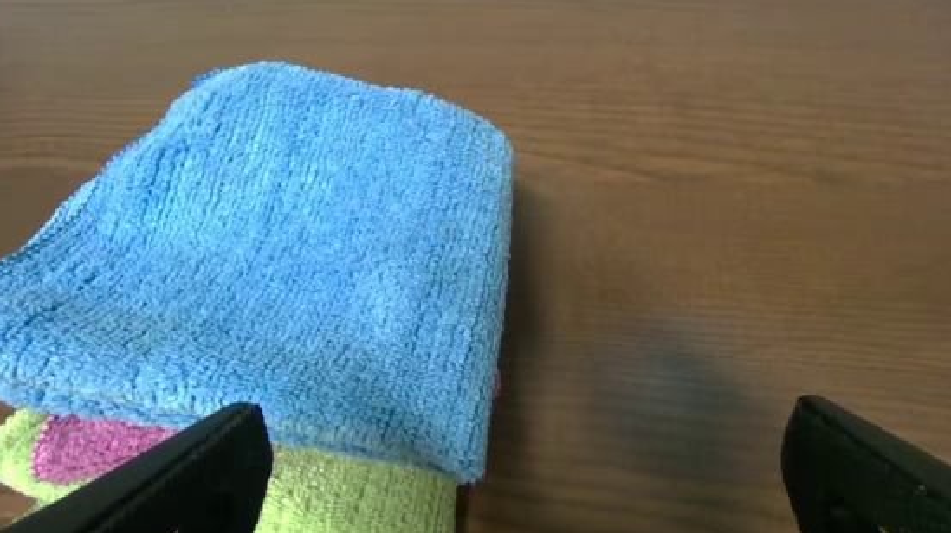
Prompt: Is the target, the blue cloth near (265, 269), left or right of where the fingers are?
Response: It's left for the blue cloth near (265, 269).

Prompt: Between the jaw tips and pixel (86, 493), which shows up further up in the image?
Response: The jaw tips are further up in the image.

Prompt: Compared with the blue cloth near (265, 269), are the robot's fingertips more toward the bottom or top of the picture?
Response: The robot's fingertips are nearer the bottom of the picture than the blue cloth near (265, 269).

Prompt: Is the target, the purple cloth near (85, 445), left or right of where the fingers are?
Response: It's left for the purple cloth near (85, 445).

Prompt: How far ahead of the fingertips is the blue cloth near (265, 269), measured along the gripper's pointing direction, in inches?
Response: 3in more.

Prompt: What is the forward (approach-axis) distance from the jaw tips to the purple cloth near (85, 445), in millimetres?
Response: About 48mm along the axis.

